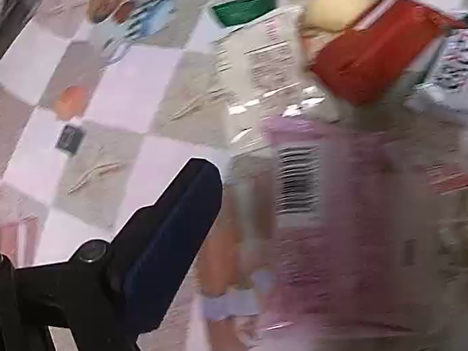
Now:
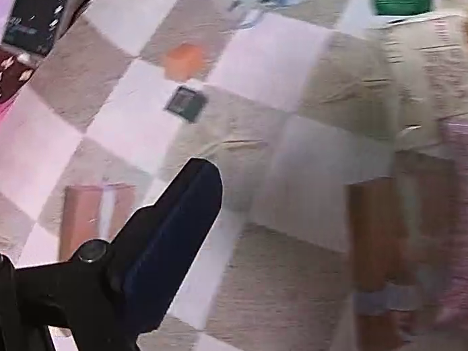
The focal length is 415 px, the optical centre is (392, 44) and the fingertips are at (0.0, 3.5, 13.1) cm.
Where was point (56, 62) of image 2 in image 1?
out of view
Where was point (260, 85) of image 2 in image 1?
[123, 113]
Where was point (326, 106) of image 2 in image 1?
[174, 123]
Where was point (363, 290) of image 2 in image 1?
[208, 296]
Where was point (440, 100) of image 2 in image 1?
[267, 100]
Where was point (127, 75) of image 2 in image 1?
[30, 123]
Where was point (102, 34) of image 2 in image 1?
[8, 91]
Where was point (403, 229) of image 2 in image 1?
[241, 233]
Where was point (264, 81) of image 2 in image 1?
[127, 108]
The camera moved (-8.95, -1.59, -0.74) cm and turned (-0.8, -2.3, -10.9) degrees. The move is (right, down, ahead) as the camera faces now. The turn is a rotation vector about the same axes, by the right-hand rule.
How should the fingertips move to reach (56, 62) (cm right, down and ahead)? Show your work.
In image 1: out of view, so can't triangulate
Estimated depth ~ 20.0 cm
Right of the camera ~ -21.5 cm
Down from the camera ~ 1.1 cm
From the fingertips = (right, down, depth) - fingertips = (-21.5, 1.1, 20.0) - (0.0, 3.5, 13.1) = (-21.5, -2.4, 6.9) cm
Would closing now pinch that exact spot? no
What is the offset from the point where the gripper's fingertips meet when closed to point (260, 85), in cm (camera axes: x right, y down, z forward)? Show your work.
In image 1: (123, 113)
Lens distortion: too large to triangulate
Estimated depth ~ 23.7 cm
Right of the camera ~ -7.9 cm
Down from the camera ~ 2.4 cm
From the fingertips = (right, down, depth) - fingertips = (-7.9, 2.4, 23.7) - (0.0, 3.5, 13.1) = (-7.9, -1.1, 10.6) cm
Would closing now pinch that exact spot? no
